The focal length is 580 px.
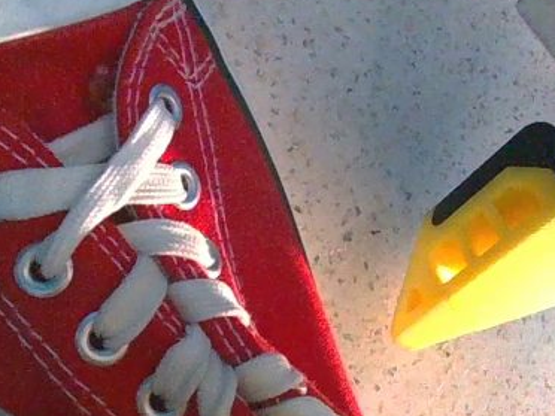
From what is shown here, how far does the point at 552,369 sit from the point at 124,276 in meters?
0.208

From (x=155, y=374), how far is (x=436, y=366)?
135mm

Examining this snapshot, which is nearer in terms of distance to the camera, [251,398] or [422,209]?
[251,398]

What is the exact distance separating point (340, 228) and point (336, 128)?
3.3cm

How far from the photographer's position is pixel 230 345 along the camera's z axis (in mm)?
107

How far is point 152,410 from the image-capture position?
0.331 ft

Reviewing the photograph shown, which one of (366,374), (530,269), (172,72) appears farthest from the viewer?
(366,374)

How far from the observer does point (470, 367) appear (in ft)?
0.708

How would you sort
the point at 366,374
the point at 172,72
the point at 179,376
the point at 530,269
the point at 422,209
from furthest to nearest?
the point at 422,209, the point at 366,374, the point at 530,269, the point at 172,72, the point at 179,376

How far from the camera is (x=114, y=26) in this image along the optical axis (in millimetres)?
114

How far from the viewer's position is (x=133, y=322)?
10.1cm

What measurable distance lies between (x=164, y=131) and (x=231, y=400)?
5.3 cm

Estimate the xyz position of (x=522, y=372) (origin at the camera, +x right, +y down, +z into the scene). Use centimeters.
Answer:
(9.9, 6.6, 23.2)

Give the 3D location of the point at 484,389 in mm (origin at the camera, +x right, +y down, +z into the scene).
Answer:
(79, 69, 218)

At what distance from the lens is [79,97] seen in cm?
11.2

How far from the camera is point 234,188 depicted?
13.3cm

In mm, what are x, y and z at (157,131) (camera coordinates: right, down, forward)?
(-23, -15, 114)

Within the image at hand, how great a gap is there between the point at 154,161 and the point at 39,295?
0.107 ft

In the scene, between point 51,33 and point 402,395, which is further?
point 402,395

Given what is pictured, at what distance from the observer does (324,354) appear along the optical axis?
14.0 cm

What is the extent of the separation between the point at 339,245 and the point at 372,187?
2.5cm

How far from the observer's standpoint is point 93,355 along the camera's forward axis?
0.099 meters
